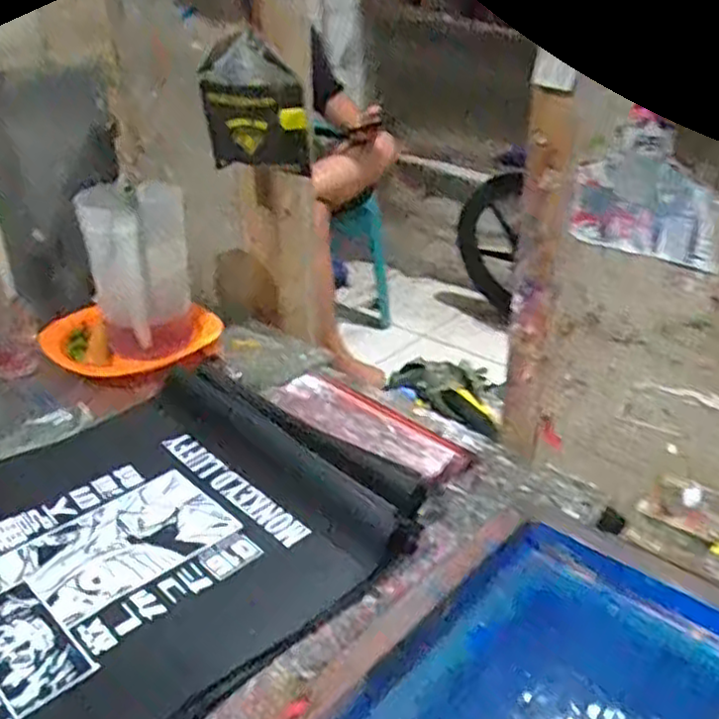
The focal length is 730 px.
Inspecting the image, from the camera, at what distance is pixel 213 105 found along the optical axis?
0.938m

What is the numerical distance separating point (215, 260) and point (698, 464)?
0.767m

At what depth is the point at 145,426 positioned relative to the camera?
2.684 ft

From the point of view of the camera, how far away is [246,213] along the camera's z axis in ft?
3.737

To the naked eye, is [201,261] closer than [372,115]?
Yes

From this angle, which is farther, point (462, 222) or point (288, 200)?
point (462, 222)

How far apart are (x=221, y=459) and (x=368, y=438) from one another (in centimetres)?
16.1

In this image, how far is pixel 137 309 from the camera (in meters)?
0.934

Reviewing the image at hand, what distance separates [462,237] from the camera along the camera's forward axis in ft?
8.403

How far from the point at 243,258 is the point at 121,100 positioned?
0.300 meters

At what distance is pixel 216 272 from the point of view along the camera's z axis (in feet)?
3.908

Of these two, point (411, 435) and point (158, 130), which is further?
point (158, 130)

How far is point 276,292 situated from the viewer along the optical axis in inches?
45.56

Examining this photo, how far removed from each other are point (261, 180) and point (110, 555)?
1.962ft

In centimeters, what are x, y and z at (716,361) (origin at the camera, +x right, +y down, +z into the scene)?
(34.7, 0.2, 71.0)

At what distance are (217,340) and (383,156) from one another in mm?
1347

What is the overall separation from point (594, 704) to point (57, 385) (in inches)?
29.63

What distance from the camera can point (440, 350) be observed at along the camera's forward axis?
2.425 metres

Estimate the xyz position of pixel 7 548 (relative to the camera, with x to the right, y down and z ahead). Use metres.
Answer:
(-0.323, 0.173, 0.670)

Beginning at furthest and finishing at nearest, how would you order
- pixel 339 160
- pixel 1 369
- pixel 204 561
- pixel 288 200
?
1. pixel 339 160
2. pixel 288 200
3. pixel 1 369
4. pixel 204 561

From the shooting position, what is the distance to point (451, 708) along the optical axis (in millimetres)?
527

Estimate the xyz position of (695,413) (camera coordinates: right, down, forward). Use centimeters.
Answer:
(34.1, 5.5, 74.1)

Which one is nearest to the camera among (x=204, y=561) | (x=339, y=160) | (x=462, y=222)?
(x=204, y=561)
